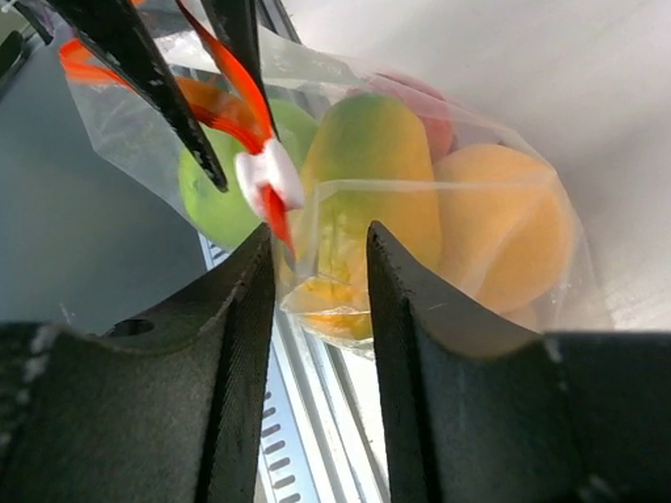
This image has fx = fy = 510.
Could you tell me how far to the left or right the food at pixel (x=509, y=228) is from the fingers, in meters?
0.095m to the right
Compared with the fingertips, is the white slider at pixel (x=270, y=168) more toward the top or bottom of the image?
top
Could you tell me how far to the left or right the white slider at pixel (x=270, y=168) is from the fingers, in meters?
0.016m to the left
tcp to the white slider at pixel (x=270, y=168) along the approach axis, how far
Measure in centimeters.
3.4cm
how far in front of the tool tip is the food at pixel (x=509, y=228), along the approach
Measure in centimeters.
6.9cm
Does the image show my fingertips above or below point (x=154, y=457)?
above
